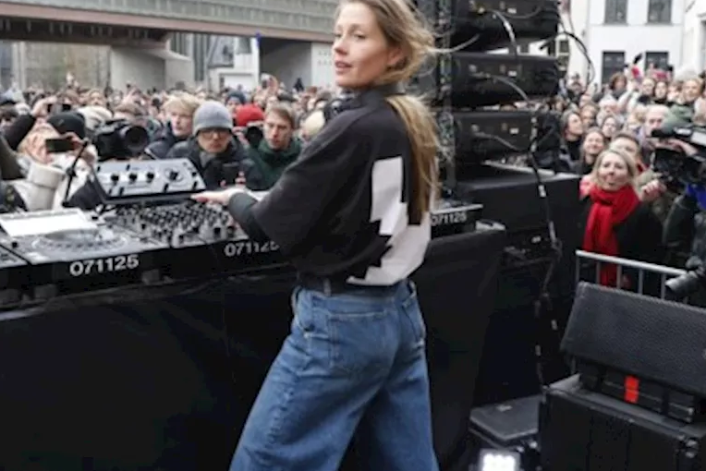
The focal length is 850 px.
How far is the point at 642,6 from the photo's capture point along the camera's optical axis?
121 feet

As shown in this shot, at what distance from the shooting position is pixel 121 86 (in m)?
34.8

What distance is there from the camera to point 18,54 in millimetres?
66155

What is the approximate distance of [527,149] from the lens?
410 cm

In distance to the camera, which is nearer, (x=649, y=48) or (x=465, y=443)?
(x=465, y=443)

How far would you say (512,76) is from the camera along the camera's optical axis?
13.0ft

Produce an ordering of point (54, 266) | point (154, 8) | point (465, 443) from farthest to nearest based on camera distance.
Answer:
point (154, 8) → point (465, 443) → point (54, 266)

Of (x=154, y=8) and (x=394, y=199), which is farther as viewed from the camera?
(x=154, y=8)

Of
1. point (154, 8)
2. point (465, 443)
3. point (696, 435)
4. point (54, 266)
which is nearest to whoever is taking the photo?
point (54, 266)

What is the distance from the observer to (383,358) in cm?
217

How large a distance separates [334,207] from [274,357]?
640 millimetres

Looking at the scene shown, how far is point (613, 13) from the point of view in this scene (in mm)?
37748

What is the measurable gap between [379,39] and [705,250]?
84.8 inches

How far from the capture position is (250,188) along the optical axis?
3.61 meters

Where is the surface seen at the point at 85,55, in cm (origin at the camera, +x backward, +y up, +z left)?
(-6127, 1314, 1955)

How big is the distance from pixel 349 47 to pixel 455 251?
1.01 m

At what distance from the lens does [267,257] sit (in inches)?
96.9

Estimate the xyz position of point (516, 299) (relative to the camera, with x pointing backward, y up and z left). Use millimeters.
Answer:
(-3960, -298, -759)

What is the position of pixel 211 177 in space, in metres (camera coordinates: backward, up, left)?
(-4.53, 0.31, 0.76)

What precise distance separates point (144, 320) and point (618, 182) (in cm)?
310

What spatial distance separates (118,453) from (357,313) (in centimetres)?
73

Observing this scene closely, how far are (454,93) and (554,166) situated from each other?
8.21ft

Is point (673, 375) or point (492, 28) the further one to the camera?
point (492, 28)
